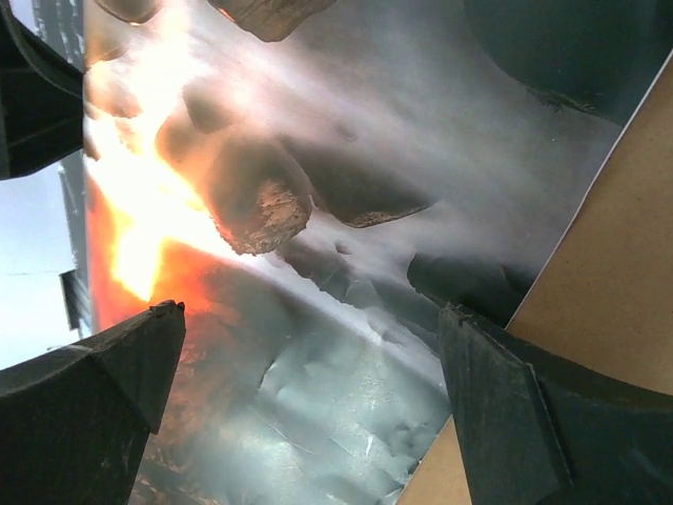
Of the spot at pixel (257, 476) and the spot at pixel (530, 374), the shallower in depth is the spot at pixel (530, 374).
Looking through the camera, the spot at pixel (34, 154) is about 24 cm away.
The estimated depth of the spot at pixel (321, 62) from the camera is 14 cm.
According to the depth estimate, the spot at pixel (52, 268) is 49 cm from the camera.
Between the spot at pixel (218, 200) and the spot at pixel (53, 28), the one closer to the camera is the spot at pixel (218, 200).
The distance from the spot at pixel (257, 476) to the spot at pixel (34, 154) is 21 cm.
